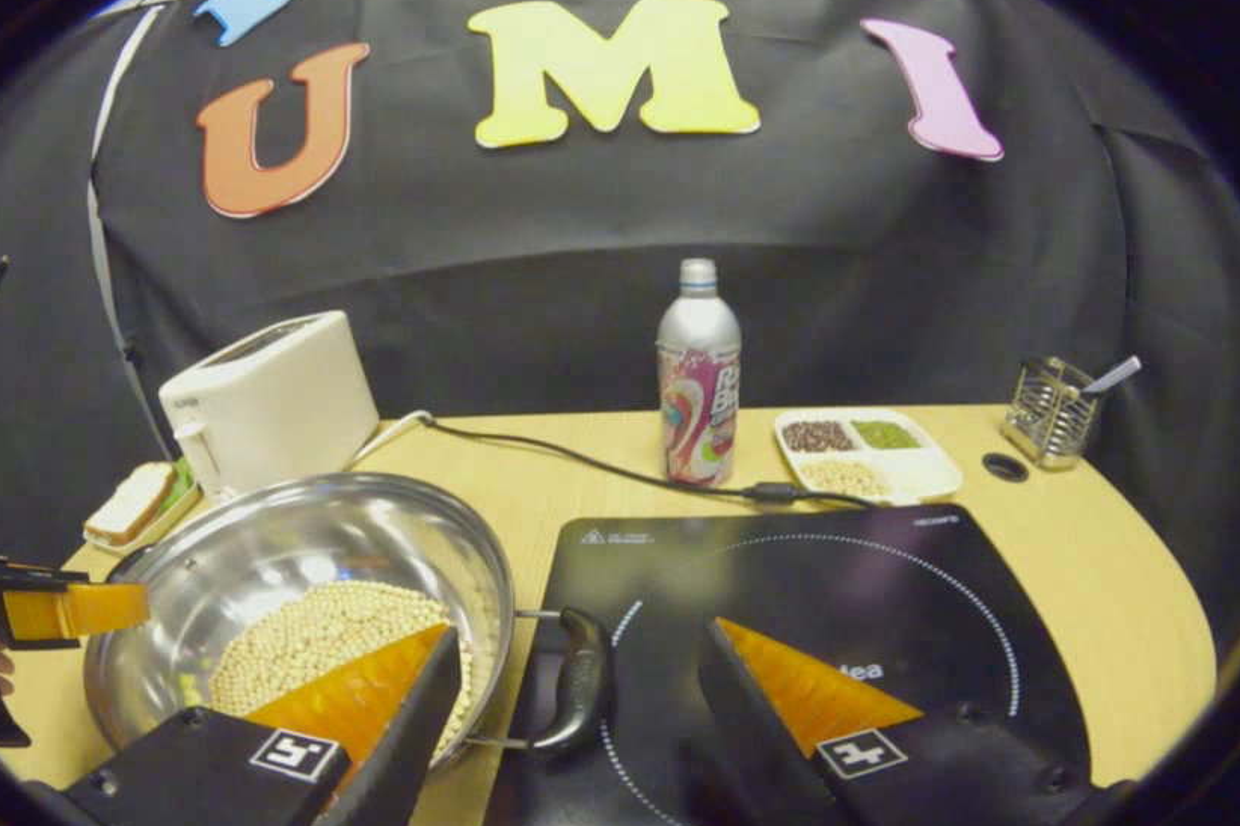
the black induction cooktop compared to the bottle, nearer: black induction cooktop
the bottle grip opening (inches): 2.4
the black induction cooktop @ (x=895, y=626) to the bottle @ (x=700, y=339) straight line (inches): 9.7
